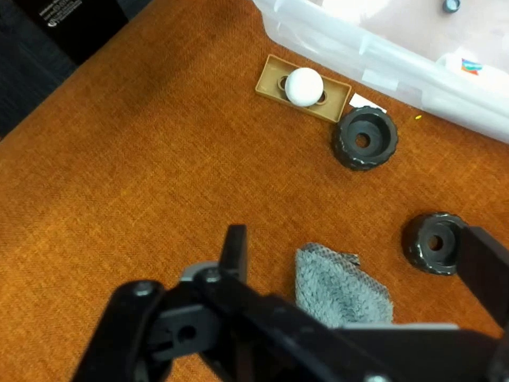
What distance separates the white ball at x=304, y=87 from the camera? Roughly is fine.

36 cm.

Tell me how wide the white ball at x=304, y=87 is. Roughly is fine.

It measures about 4 cm.

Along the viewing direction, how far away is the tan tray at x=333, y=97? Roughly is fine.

Around 38 cm.

